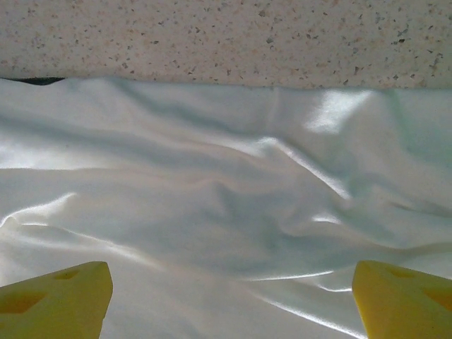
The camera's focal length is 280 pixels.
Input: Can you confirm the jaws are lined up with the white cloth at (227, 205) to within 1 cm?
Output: no
